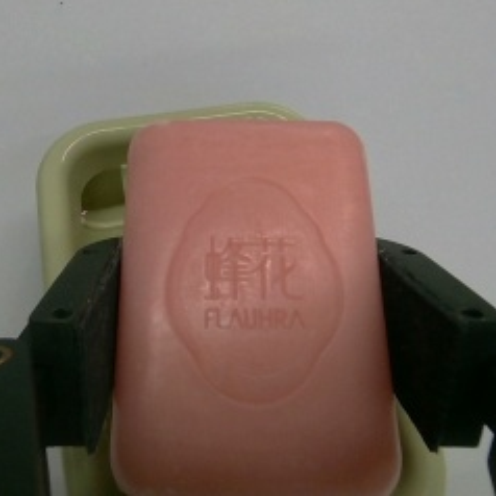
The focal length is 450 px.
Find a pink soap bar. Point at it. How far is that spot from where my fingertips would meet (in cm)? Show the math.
Where the fingertips would meet: pixel (234, 276), depth ≈ 11.4 cm
Pink soap bar: pixel (255, 401), depth ≈ 7.3 cm
Forward = object depth − fingertip depth = 7.3 − 11.4 = -4.1 cm
Right of the fingertips ≈ 0.0 cm
Down from the fingertips ≈ 1.8 cm
Straight-line distance = √(forward² + right² + down²) = √((-4.1)² + 0.0² + 1.8²) = 4.5 cm
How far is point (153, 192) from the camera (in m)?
0.083
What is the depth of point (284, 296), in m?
0.077
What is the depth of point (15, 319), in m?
0.140
